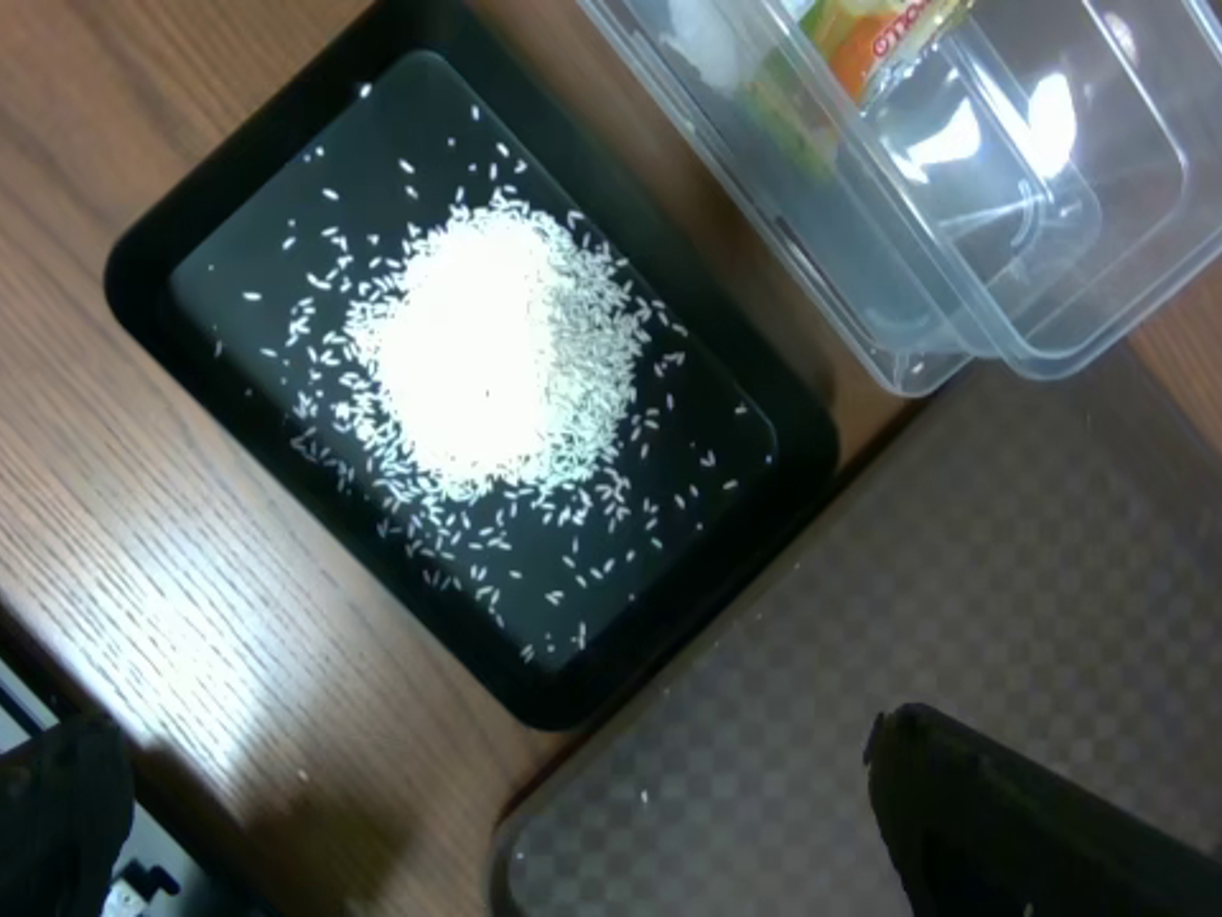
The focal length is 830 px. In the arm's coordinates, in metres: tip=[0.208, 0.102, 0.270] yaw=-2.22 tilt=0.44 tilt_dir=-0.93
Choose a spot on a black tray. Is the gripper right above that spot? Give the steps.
Black tray: pixel (413, 92)
Spot straight below the gripper: (412, 510)
Gap right in the image ≈ -0.002 m
Gap up in the image ≈ 0.184 m
Image right, in the arm's axes = (cos(yaw), sin(yaw)) = (cos(-2.22), sin(-2.22)) = (-0.605, -0.797)
Image up, in the arm's axes = (-sin(yaw), cos(yaw)) = (0.797, -0.605)
Move = gap right × image right + gap up × image up = -0.002 × (-0.605, -0.797) + 0.184 × (0.797, -0.605) = (0.148, -0.110) m
New position = tip + move = (0.208, 0.102) + (0.148, -0.110) = (0.356, -0.008) m
Length of the move = √(0.148² + (-0.110)²) = 0.184 m
Lined up (within 0.02 m)? 0.184 ≥ 0.02, so no
